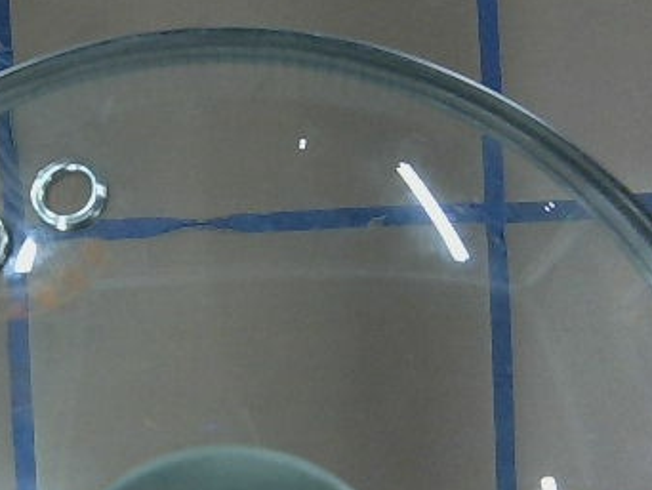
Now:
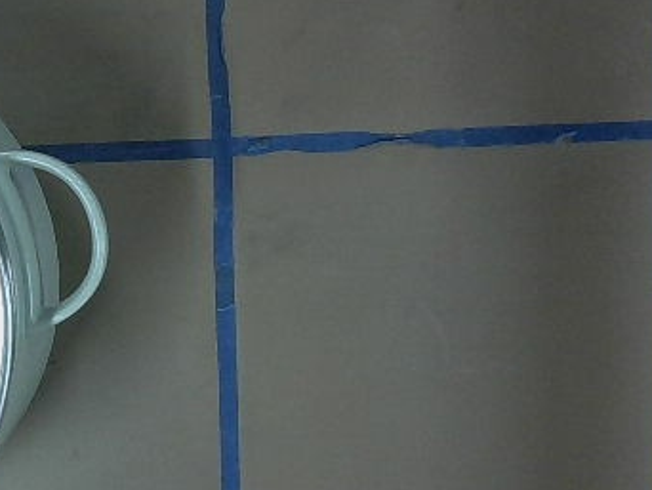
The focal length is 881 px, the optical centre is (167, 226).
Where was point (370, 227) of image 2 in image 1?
[175, 318]
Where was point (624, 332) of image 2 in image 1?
[449, 427]
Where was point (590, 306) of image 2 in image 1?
[411, 399]
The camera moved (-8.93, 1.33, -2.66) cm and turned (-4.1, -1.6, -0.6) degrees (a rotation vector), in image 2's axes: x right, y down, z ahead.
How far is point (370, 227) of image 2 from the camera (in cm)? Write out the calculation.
Match in image 1: (175, 318)
Lens distortion: small
Corrected for the turn = (175, 318) rotated by (4.1, 1.6, 0.6) degrees = (199, 255)
Parallax in x = 199 - 370 = -171 px
Pixels from centre = 199 - 167 = 32 px
Depth = (focal length · move right - pixels from centre · move ahead) / parallax = (881 · (-8.93) - 32 · (-2.66)) / (-171) = (-7867.33 - (-85.12)) / (-171) = -7782.21 / (-171) = 45.5 cm
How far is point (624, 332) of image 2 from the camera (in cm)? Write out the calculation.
Match in image 1: (449, 427)
Lens distortion: small
Corrected for the turn = (449, 427) rotated by (4.1, 1.6, 0.6) degrees = (470, 366)
Parallax in x = 470 - 624 = -154 px
Pixels from centre = 470 - 167 = 303 px
Depth = (focal length · move right - pixels from centre · move ahead) / parallax = (881 · (-8.93) - 303 · (-2.66)) / (-154) = (-7867.33 - (-805.98)) / (-154) = -7061.35 / (-154) = 45.9 cm
